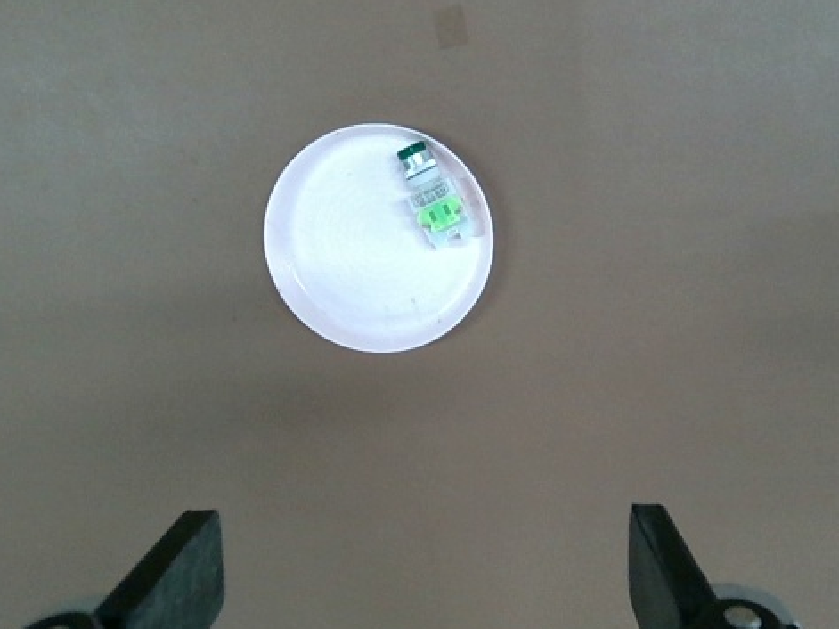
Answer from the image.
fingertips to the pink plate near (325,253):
Left 0.113 m, up 0.032 m, forward 0.408 m
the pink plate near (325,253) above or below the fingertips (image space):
Above
